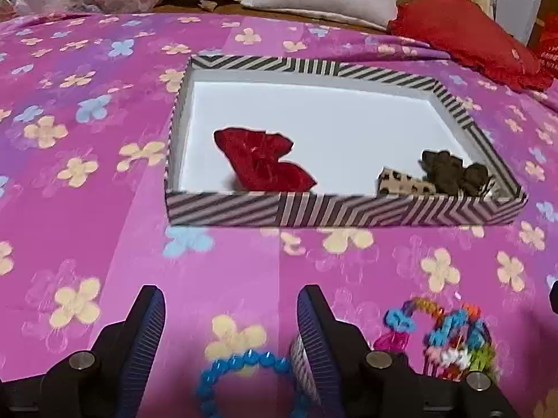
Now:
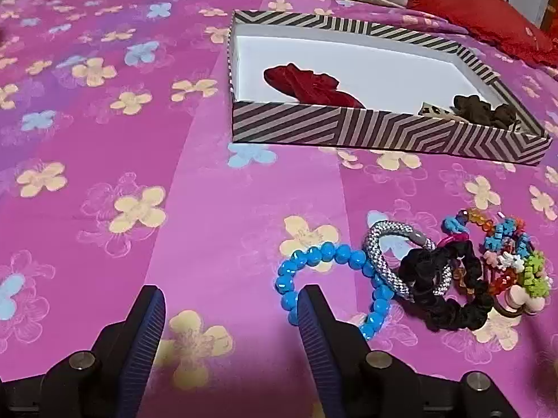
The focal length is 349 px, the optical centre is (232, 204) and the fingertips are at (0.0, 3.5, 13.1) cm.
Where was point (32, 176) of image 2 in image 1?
out of view
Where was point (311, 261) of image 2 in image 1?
[234, 367]
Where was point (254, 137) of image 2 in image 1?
[191, 222]
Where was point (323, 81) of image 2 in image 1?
[275, 144]
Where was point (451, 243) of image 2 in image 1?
[389, 342]
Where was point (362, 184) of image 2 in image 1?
[301, 275]
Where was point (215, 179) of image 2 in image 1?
[149, 271]
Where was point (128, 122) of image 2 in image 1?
[73, 197]
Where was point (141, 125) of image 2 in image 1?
[84, 200]
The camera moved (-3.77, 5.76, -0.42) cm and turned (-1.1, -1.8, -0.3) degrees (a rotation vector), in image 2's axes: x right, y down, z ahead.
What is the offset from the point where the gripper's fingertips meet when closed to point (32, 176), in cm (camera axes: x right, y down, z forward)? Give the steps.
In image 1: out of view, so can't triangulate
Estimated depth ≈ 23.5 cm
Right of the camera ≈ -15.3 cm
Down from the camera ≈ -2.2 cm
From the fingertips = (right, down, depth) − fingertips = (-15.3, -2.2, 23.5) − (0.0, 3.5, 13.1) = (-15.3, -5.7, 10.4) cm
Between the fingers? no
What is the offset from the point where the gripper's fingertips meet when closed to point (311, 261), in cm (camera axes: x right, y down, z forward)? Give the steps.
In image 1: (234, 367)
Lens distortion: too large to triangulate
Estimated depth ≈ 18.8 cm
Right of the camera = (x − centre x) × depth / focal length = (311 − 232) × 18.8 / 349 = 4.3 cm
Down from the camera = (y − centre y) × depth / focal length = (261 − 204) × 18.8 / 349 = 3.1 cm
From the fingertips = (right, down, depth) − fingertips = (4.3, 3.1, 18.8) − (0.0, 3.5, 13.1) = (4.3, -0.4, 5.7) cm
Between the fingers? no
